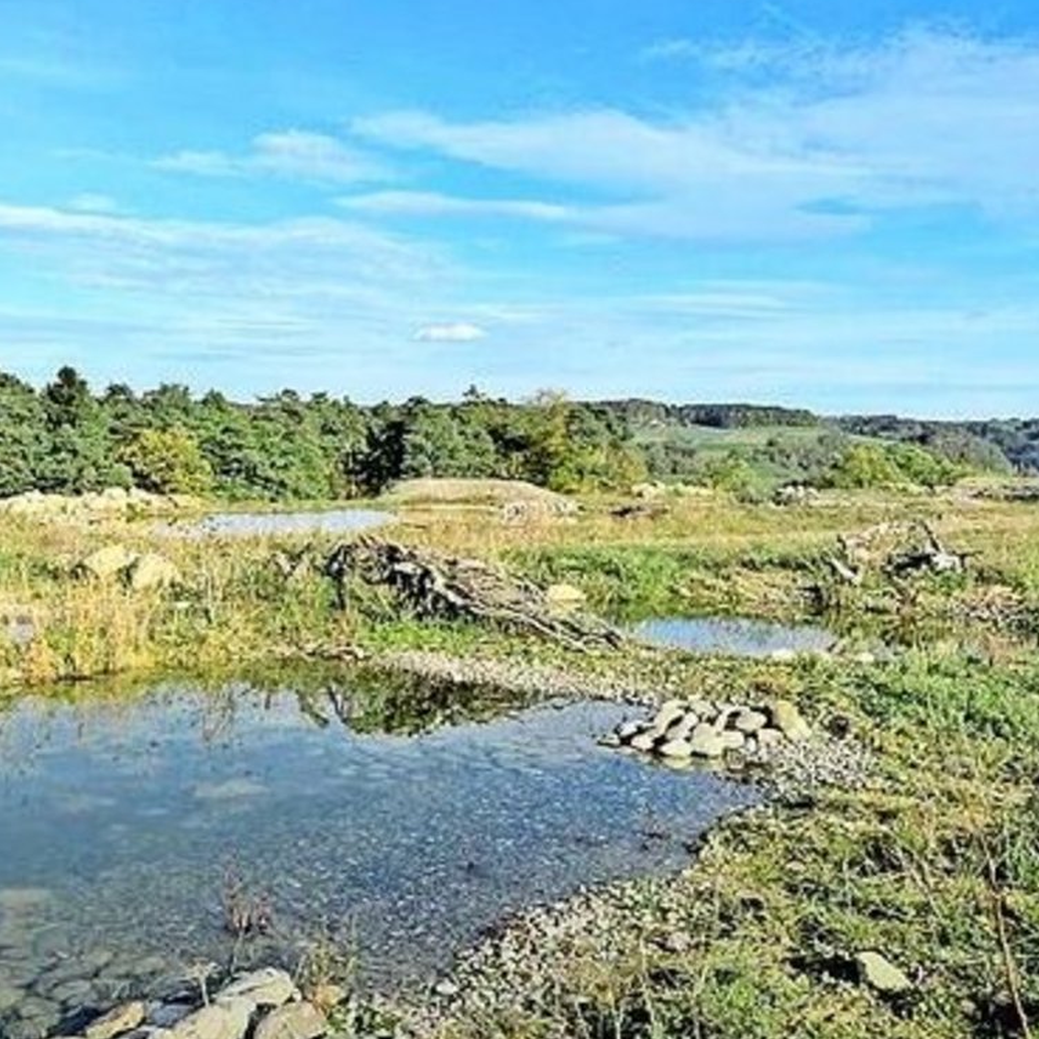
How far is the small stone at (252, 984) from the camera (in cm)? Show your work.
Endpoints: (215, 994), (299, 994)
Actual size ≈ 40.0 cm
Size in pixels = 299 - 215 = 84 px
Focal length ≈ 1310 px
Distance = focal length × actual size / size in pixels = 1310 × 40.0 / 84 = 623.8 cm
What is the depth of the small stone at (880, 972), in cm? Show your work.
Endpoints: (856, 954), (908, 991)
Actual size ≈ 30.9 cm
Size in pixels = √((908 - 856)² + (991 - 954)²) = 64 px
Distance = focal length × actual size / size in pixels = 1310 × 30.9 / 64 = 632.5 cm
